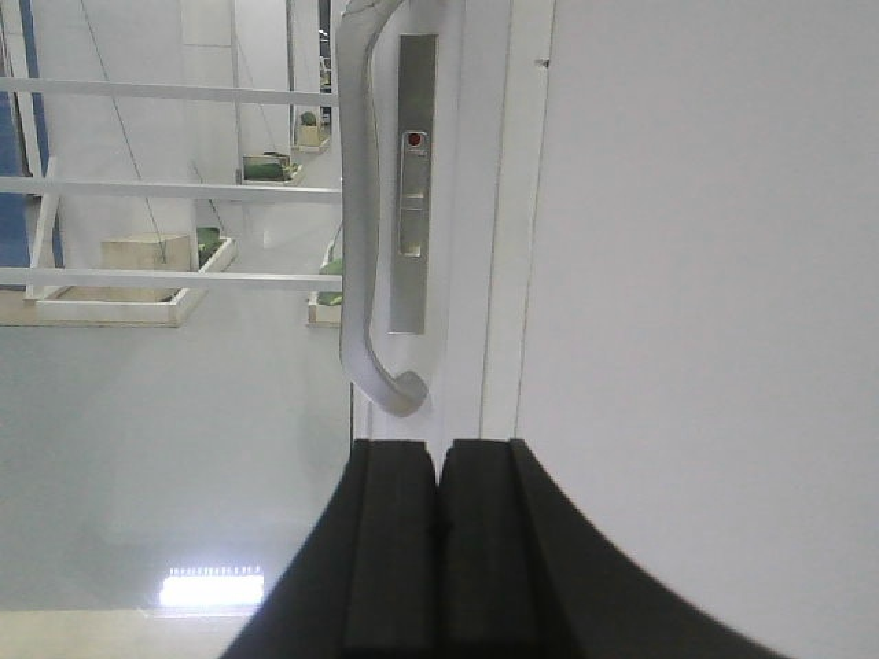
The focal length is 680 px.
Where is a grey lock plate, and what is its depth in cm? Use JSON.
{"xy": [412, 179], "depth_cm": 49.8}
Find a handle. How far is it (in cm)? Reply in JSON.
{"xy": [360, 207], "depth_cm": 43.9}
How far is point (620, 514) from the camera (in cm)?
60.6
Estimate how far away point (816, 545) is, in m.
0.61
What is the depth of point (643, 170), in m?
0.51
